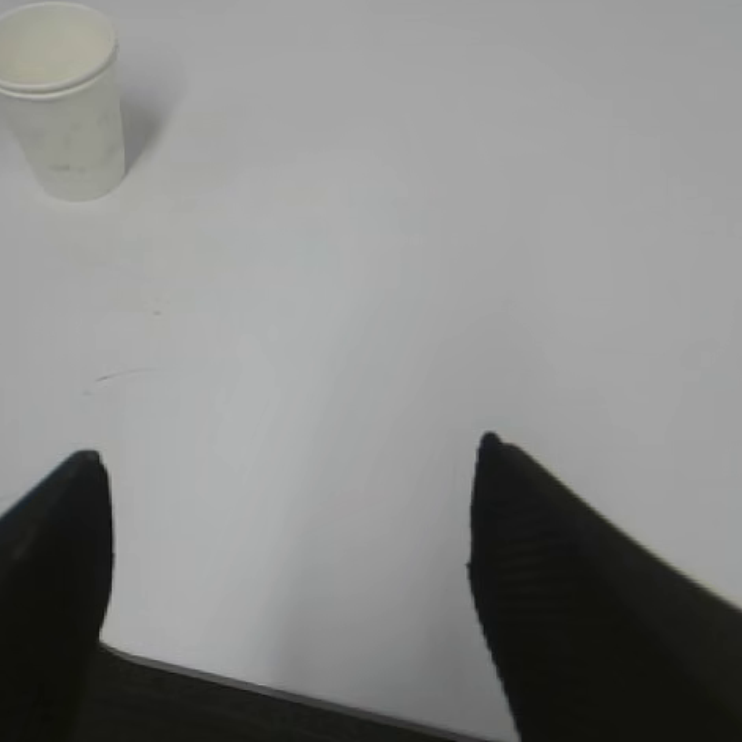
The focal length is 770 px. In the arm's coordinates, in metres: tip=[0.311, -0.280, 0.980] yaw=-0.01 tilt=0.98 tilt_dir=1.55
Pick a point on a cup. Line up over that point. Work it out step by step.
Cup: at (57, 101)
Where the gripper would land: (270, 693)
Offset right in the picture ≈ -0.109 m
Offset up in the picture ≈ 0.265 m
Picture right, in the arm's axes = (cos(yaw), sin(yaw)) = (cos(-0.01), sin(-0.01)) = (1.000, -0.010)
Picture up, in the arm's axes = (-sin(yaw), cos(yaw)) = (0.010, 1.000)
Move = offset right * picture right + offset up * picture up = -0.109 * (1.000, -0.010) + 0.265 * (0.010, 1.000) = (-0.106, 0.266) m
New position = tip + move = (0.311, -0.280) + (-0.106, 0.266) = (0.205, -0.014) m
Distance to move = sqrt((-0.106)^2 + 0.266^2) = 0.286 m
Already lined up (within 0.02 m)? 0.286 >= 0.02, so no
